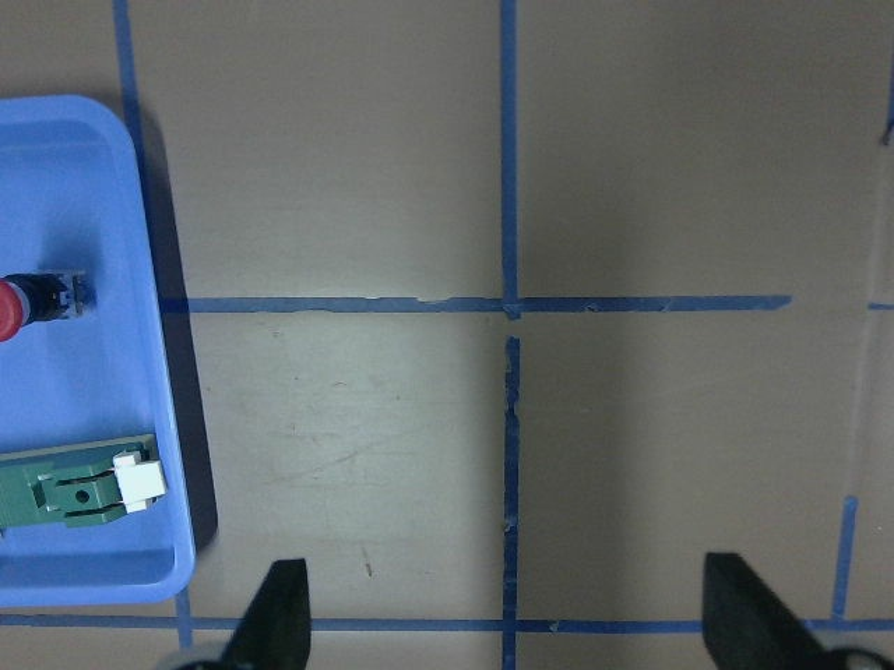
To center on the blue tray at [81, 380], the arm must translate left.
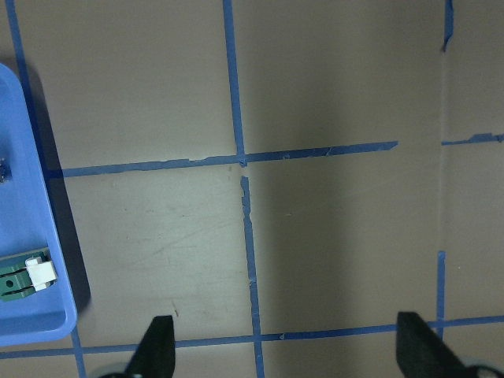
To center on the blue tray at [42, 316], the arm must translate left.
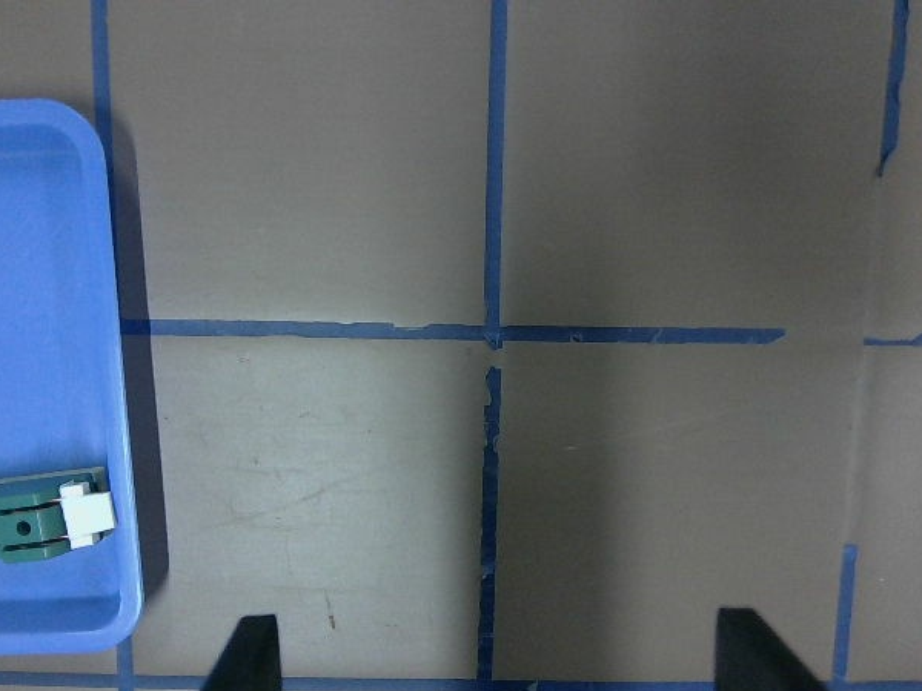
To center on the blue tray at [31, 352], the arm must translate left.
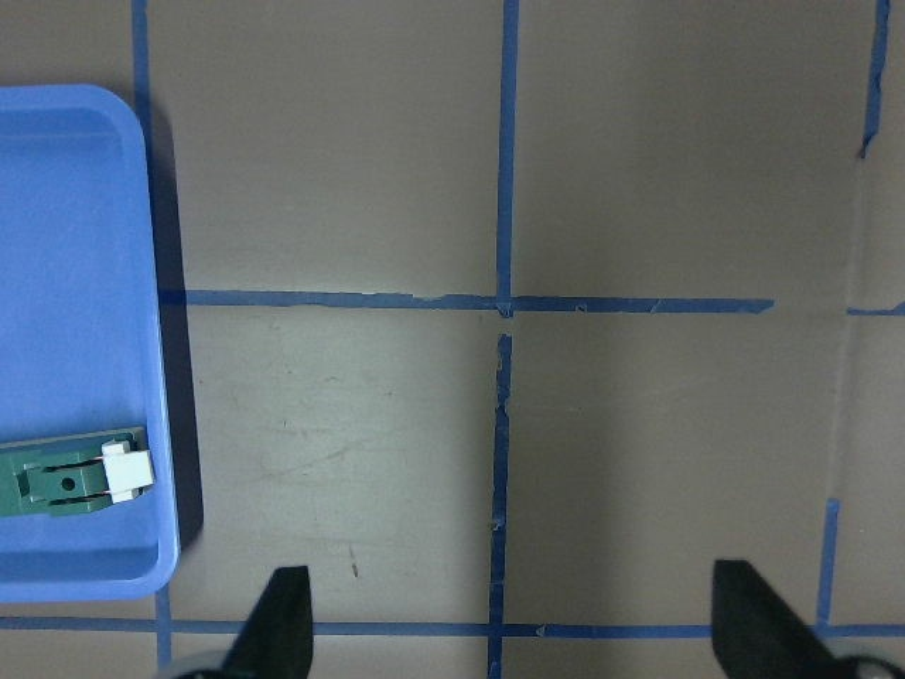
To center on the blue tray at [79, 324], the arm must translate left.
